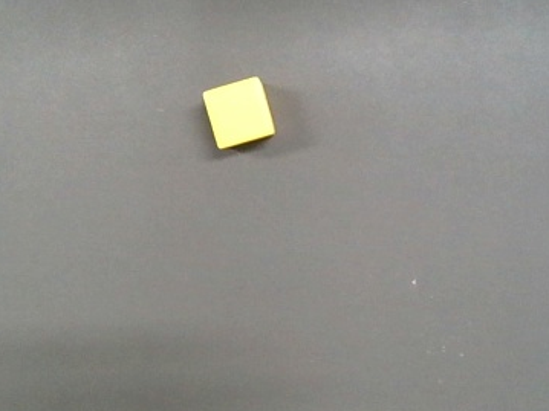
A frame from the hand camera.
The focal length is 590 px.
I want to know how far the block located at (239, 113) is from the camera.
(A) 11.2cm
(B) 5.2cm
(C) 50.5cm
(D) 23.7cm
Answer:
(C) 50.5cm
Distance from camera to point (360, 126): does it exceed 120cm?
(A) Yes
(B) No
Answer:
(B) No
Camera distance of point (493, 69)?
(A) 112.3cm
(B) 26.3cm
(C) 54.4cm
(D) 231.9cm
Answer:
(C) 54.4cm
